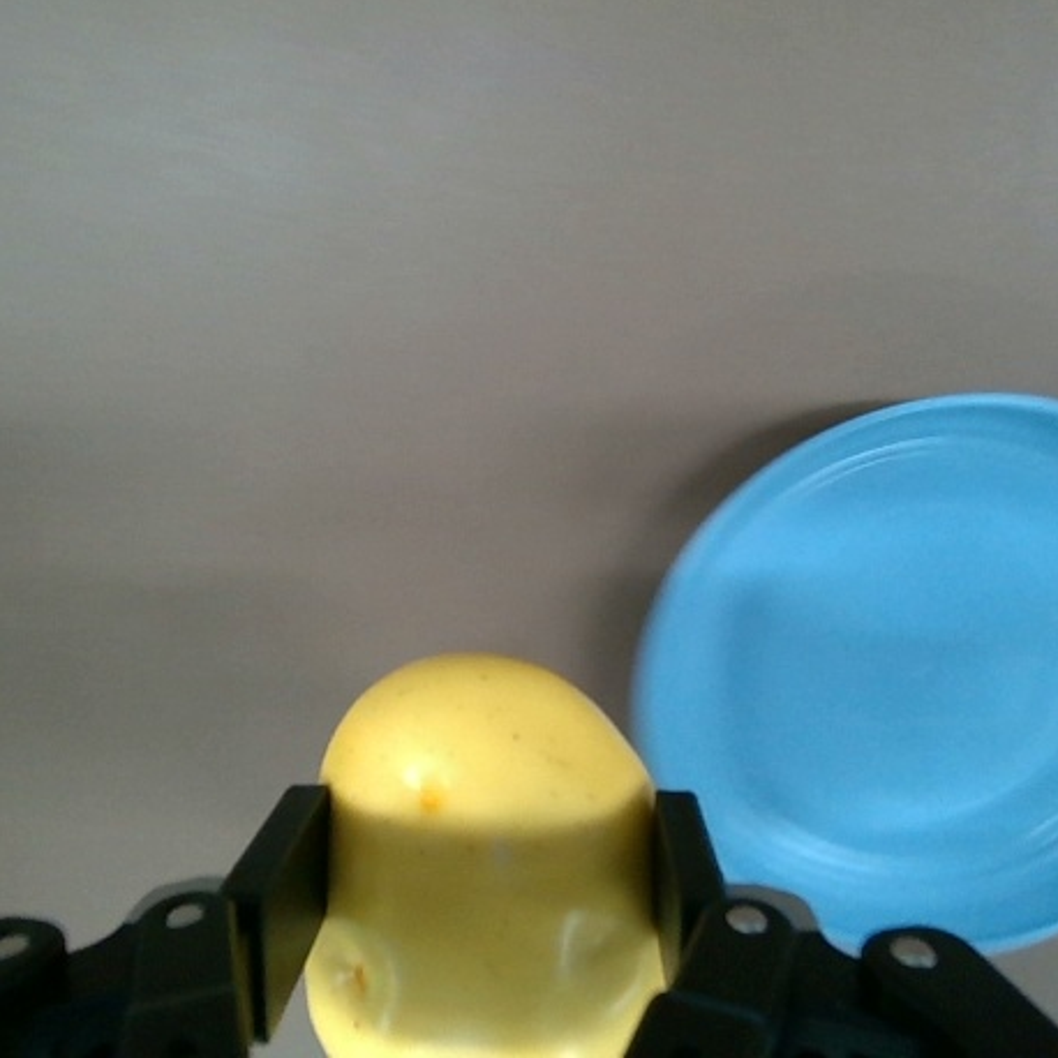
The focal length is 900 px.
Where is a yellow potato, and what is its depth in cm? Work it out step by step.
Position in the image: (490, 890)
Edges: (331, 855), (647, 855)
Size in the image = 647 - 331 = 316 px
Real size ≈ 5.2 cm
Distance = focal length * real size / size in the image = 900 * 5.2 / 316 = 14.8 cm
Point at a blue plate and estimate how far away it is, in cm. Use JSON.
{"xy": [952, 666], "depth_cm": 30.7}
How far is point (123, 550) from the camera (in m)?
0.310
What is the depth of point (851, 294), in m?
0.282
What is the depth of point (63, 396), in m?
0.297
